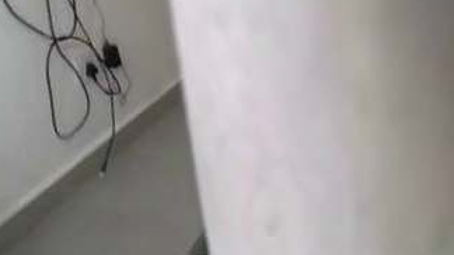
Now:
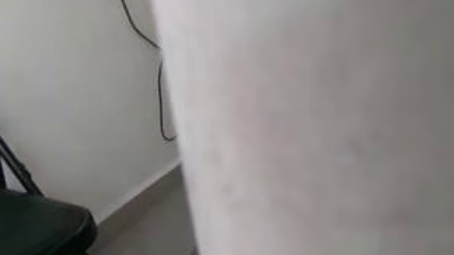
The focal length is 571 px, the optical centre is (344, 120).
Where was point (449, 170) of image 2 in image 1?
out of view
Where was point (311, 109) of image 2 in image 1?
out of view
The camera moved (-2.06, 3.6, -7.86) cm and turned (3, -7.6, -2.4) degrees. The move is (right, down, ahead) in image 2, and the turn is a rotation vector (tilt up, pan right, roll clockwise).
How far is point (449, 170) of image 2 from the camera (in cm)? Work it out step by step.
In image 1: out of view, so can't triangulate
Estimated depth ≈ 5.0 cm
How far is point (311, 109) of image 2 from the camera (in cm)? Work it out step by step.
In image 1: out of view, so can't triangulate
Estimated depth ≈ 5.0 cm
